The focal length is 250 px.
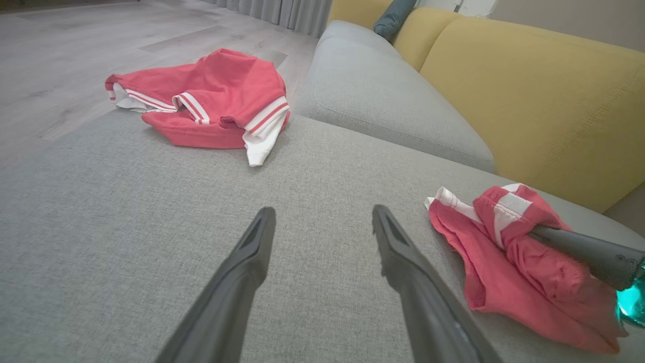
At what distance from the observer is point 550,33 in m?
0.706

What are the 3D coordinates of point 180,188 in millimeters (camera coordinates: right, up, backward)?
(-127, 3, -219)

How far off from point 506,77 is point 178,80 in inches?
36.53

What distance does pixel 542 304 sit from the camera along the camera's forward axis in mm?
194

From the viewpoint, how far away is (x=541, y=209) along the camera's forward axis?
202 millimetres

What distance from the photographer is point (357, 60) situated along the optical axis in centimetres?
93.9

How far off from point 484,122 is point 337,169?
75.3 cm

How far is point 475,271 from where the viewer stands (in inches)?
8.04

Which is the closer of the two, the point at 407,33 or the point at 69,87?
the point at 69,87

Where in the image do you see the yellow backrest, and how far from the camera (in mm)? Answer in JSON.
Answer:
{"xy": [528, 101], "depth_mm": 661}

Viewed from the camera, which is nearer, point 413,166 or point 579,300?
point 579,300

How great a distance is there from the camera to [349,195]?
0.269m

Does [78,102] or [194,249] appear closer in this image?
[194,249]

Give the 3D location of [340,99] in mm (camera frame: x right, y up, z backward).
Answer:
(45, 232, -612)

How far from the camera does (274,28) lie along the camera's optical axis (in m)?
2.948

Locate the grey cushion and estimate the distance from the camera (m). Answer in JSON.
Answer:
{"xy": [126, 201], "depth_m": 0.196}

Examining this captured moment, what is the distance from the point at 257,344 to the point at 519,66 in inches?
39.11

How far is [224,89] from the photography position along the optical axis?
1.072 feet

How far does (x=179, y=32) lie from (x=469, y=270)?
2.374m
